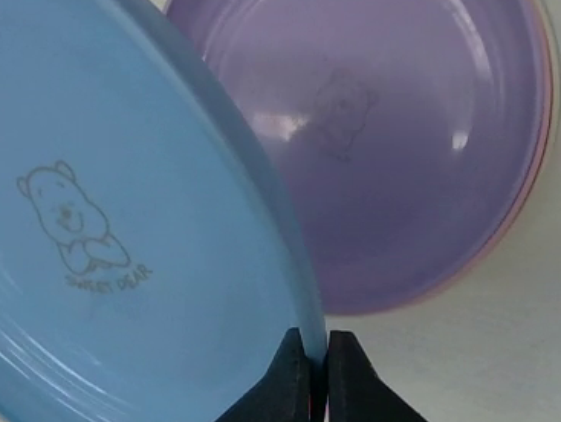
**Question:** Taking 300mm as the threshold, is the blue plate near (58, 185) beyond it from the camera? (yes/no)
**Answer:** no

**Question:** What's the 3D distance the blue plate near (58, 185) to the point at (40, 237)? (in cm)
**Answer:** 2.8

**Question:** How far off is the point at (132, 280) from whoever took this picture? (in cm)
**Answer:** 19.2

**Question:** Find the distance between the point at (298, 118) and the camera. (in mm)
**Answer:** 319

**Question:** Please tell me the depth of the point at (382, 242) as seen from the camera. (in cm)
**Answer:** 29.9

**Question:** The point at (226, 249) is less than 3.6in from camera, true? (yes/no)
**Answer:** no

